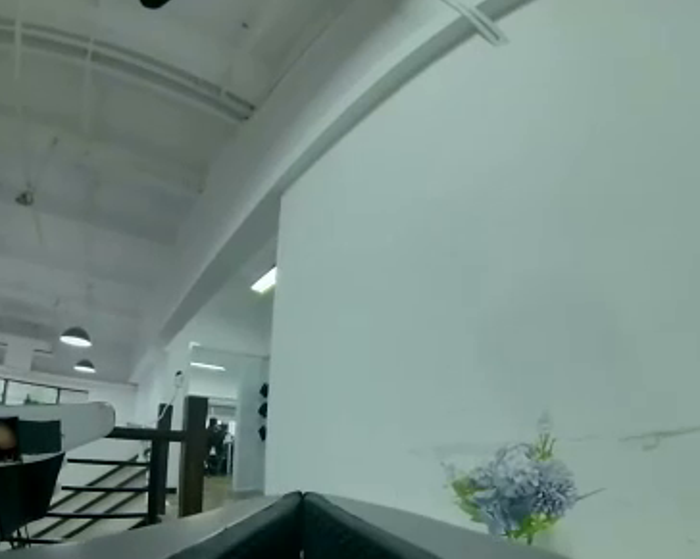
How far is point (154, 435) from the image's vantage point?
1336mm

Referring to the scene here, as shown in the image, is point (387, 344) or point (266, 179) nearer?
point (387, 344)

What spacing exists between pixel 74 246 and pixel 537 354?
5.035 m

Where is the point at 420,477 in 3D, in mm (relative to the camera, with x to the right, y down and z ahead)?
(145, 362, 459)

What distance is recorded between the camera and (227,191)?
203.5 cm

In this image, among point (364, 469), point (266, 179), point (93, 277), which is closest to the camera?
point (364, 469)

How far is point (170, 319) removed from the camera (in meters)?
2.569

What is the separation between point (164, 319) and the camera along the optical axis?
2.749 m

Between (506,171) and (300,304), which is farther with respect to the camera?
(300,304)

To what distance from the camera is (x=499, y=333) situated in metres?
0.479

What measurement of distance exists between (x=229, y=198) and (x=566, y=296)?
1971 millimetres

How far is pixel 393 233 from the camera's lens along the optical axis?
2.459ft

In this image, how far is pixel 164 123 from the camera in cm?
220.8

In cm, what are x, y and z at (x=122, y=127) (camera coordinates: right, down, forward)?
(-195.4, -150.5, 210.3)

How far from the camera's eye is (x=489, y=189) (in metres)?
0.592

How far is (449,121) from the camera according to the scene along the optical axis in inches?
28.95

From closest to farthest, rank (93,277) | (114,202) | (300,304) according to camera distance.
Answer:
(300,304) → (114,202) → (93,277)

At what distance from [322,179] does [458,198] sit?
2.003 feet

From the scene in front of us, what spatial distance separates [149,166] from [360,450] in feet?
10.630

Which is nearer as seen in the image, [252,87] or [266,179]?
[266,179]

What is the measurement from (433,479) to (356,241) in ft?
2.072

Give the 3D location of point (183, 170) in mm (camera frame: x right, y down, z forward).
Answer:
(-1638, -1197, 2688)

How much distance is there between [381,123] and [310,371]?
0.822 metres
